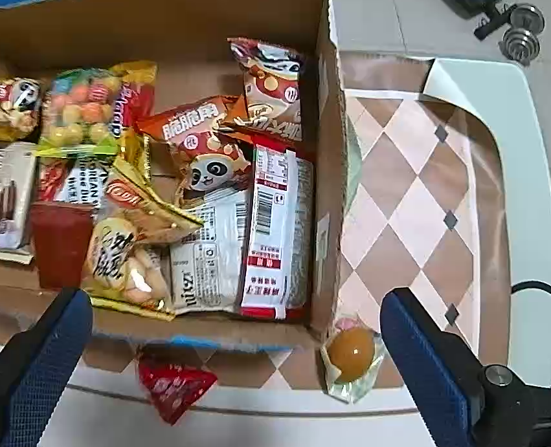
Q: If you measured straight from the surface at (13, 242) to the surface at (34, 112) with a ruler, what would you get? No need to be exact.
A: about 0.12m
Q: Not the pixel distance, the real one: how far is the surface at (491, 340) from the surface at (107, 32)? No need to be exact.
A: about 0.43m
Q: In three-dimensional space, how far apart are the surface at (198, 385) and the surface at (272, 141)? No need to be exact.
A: about 0.20m
